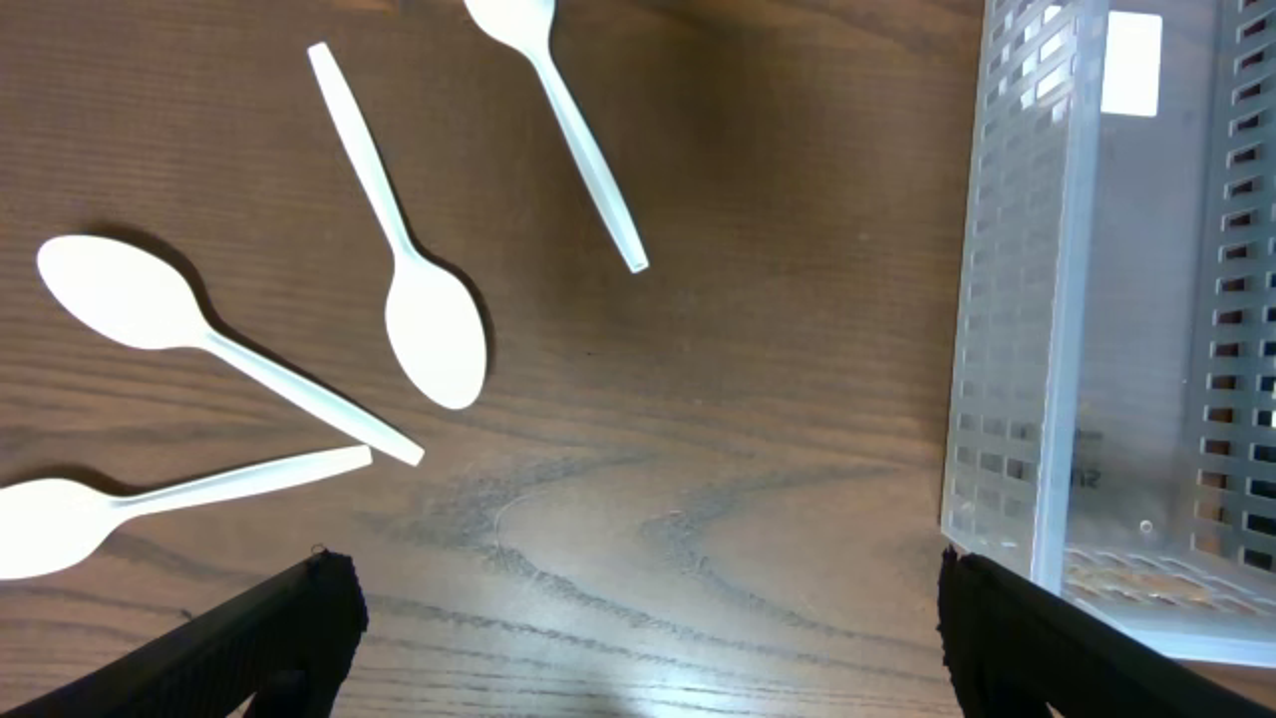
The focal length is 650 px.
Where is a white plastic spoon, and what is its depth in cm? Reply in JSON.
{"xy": [60, 517], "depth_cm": 26.9}
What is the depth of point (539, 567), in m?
0.277
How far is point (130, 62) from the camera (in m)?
0.275
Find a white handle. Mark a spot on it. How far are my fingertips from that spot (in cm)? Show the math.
Where the fingertips would meet: pixel (639, 589), depth ≈ 9.5 cm
White handle: pixel (286, 381), depth ≈ 27.4 cm
Ahead = object depth − fingertip depth = 27.4 − 9.5 = 17.9 cm
Right of the fingertips ≈ -15.2 cm
Down from the fingertips ≈ -2.5 cm
Total distance = √(ahead² + right² + down²) = √(17.9² + (-15.2)² + (-2.5)²) = 23.6 cm
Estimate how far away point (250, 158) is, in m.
0.276
